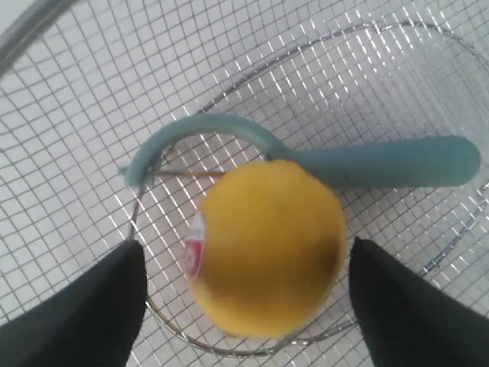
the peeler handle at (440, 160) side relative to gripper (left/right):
right
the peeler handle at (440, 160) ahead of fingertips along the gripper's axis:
66 mm
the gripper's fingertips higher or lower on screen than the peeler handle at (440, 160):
lower
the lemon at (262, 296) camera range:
109 mm
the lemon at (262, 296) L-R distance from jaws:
4 mm right
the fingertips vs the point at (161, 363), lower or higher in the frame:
higher
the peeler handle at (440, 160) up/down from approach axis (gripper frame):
12 mm up
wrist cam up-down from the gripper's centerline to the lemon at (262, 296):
2 mm down
